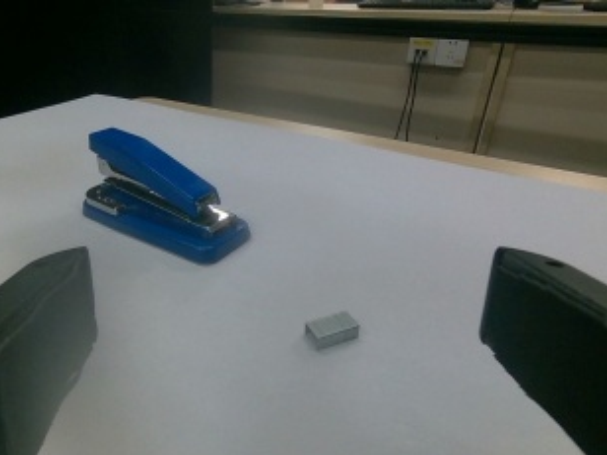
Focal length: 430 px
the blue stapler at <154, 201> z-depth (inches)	11.7
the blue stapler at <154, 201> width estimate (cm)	5.6
